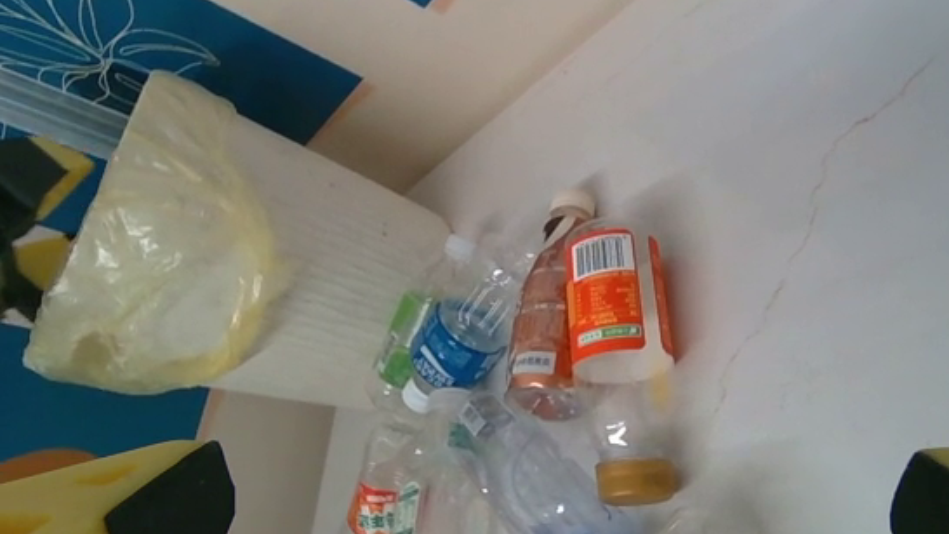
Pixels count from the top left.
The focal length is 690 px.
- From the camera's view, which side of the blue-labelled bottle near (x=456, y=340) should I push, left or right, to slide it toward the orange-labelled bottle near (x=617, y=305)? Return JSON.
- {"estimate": "left"}
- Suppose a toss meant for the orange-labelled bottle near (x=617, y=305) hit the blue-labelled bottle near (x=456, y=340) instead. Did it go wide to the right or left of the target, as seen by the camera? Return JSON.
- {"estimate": "left"}
